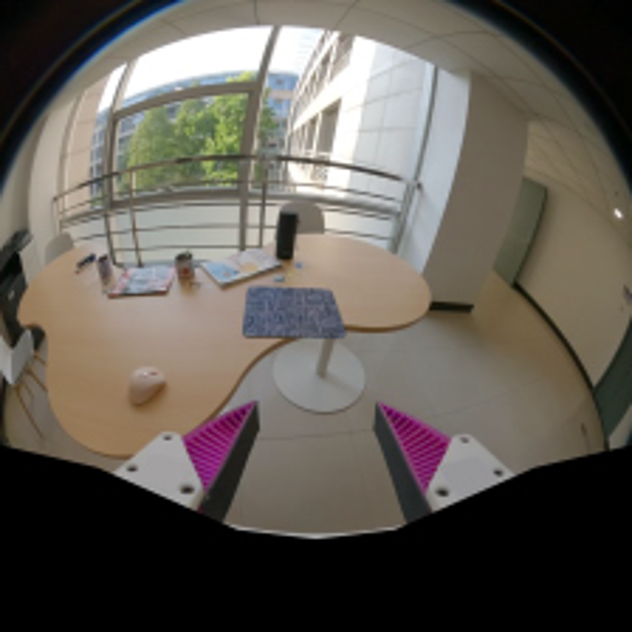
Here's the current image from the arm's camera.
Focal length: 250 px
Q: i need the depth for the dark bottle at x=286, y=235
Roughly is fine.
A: approximately 0.99 metres
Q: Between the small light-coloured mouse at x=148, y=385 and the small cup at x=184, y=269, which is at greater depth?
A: the small cup
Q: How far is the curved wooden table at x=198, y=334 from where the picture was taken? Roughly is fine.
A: approximately 0.64 metres
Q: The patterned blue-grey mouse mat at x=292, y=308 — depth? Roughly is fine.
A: approximately 0.79 metres
